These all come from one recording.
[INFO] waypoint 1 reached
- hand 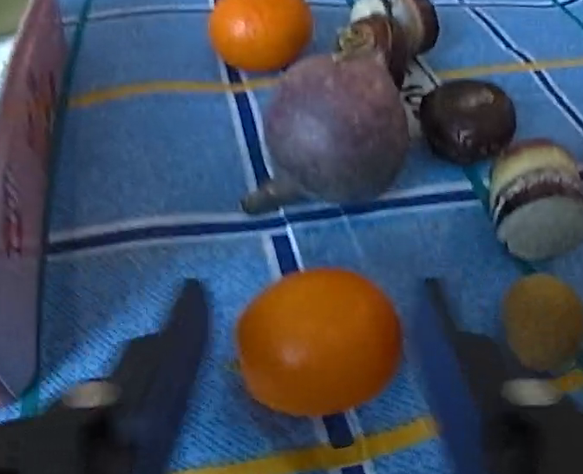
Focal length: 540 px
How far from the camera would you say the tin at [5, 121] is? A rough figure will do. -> 0.13 m from the camera.
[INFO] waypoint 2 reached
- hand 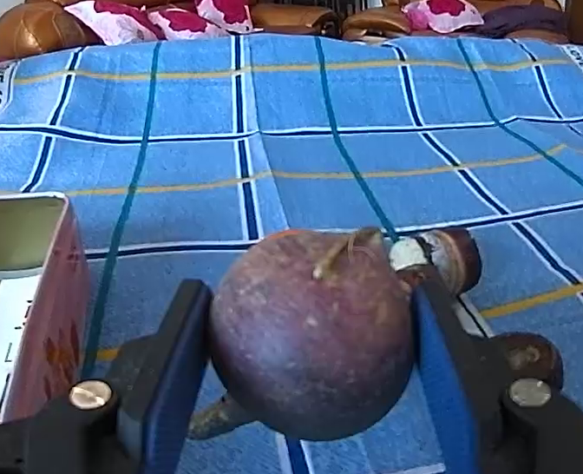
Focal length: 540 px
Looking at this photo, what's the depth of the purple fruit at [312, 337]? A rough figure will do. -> I'd estimate 0.10 m.
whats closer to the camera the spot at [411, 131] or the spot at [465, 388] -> The spot at [465, 388], I think.
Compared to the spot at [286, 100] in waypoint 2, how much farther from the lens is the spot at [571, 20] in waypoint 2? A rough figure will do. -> I'd say 3.07 m.
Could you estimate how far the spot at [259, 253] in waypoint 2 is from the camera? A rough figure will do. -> About 0.11 m from the camera.
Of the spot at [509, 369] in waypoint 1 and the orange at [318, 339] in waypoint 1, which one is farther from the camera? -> The orange at [318, 339] in waypoint 1 is further.
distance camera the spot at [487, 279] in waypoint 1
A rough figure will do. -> Maybe 0.16 m.
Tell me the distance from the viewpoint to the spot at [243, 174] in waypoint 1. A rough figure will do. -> About 0.18 m.
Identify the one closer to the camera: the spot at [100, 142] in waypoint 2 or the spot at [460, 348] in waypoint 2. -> The spot at [460, 348] in waypoint 2.
